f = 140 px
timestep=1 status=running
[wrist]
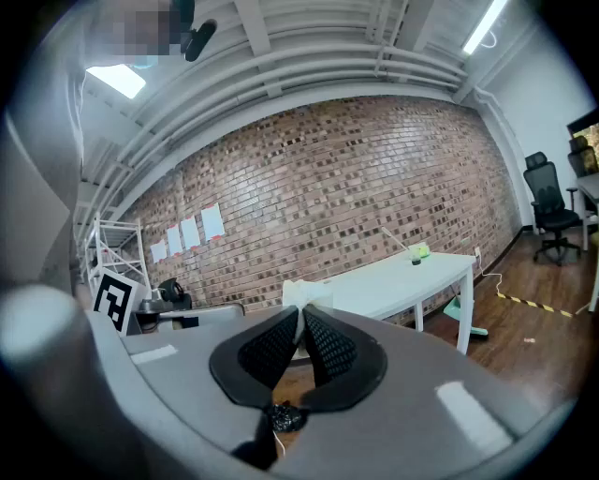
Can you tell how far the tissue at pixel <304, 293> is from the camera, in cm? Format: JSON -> {"result_cm": 11.2}
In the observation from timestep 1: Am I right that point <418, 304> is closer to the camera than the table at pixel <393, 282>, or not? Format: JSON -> {"result": true}
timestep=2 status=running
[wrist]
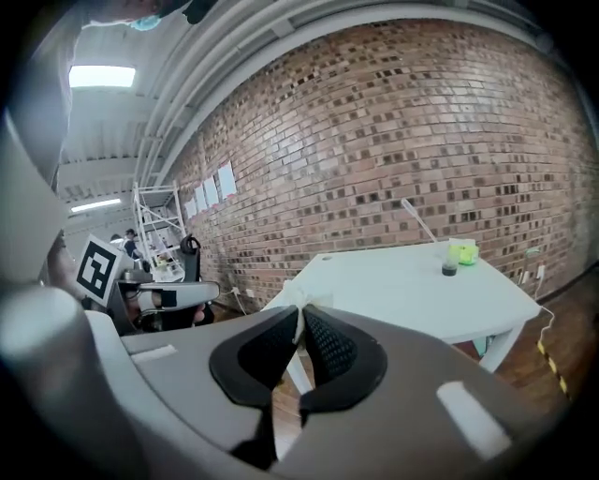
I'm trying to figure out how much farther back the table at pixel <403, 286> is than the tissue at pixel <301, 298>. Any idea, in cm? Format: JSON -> {"result_cm": 26.3}
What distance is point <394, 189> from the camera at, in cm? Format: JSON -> {"result_cm": 63.6}
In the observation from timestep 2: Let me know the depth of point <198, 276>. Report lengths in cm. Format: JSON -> {"result_cm": 89.8}
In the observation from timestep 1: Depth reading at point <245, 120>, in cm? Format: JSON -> {"result_cm": 115.1}
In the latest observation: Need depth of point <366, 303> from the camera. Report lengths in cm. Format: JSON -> {"result_cm": 35.9}
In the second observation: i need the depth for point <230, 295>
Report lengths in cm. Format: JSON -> {"result_cm": 154.9}
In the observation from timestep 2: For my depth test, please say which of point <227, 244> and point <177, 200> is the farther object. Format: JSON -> {"result": "point <177, 200>"}
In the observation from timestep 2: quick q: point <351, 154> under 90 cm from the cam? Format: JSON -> {"result": true}
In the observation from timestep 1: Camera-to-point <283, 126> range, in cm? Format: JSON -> {"result_cm": 112.5}
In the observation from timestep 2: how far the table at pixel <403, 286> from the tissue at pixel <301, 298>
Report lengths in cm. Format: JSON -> {"result_cm": 42.9}
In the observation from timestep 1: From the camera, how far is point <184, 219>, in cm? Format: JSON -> {"result_cm": 117.9}
